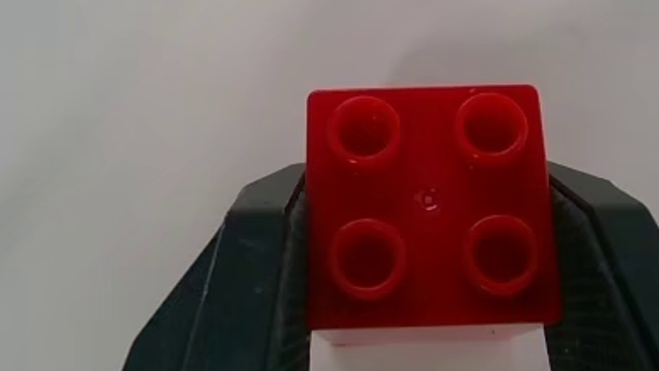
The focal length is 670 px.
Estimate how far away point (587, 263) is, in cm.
7.2
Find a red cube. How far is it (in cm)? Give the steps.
Position in the image: (431, 205)
Edges: (308, 211), (550, 205)
Size in the image = sqrt((550 - 308)^2 + (211 - 205)^2) = 242 px
Physical size ≈ 3.0 cm
Depth = focal length * physical size / size in the image = 670 * 3.0 / 242 = 8.3 cm
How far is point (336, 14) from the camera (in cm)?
13.5
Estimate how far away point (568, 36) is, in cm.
13.3
